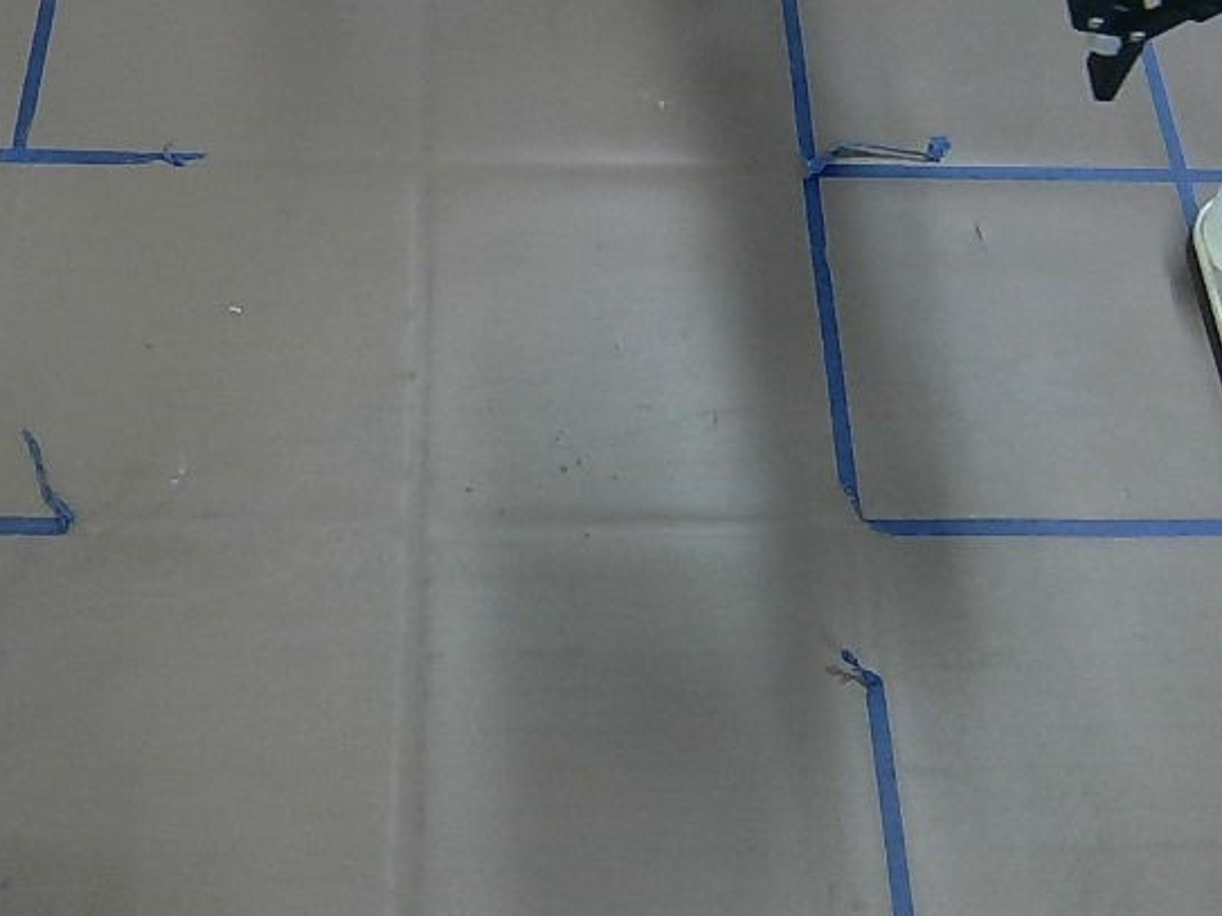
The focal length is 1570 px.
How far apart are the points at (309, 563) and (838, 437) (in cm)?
30.6
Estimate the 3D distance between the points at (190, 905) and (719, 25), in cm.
62.0
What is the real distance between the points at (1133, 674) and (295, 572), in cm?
44.9
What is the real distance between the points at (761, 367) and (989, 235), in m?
0.178
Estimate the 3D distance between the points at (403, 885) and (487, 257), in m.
0.359
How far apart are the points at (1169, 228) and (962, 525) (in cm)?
25.5
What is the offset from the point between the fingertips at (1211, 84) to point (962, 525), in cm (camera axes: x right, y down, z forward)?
-3.2, 21.1, 25.1
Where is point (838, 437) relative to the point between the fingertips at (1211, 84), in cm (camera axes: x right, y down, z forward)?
-9.6, 16.5, 27.7
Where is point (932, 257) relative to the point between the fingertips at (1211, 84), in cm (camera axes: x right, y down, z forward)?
-2.8, 6.1, 33.4
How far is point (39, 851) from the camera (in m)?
0.763
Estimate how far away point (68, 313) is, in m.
0.909
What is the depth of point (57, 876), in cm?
75.8
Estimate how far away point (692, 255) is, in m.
0.944
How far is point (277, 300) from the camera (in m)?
0.919
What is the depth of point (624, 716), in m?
0.807
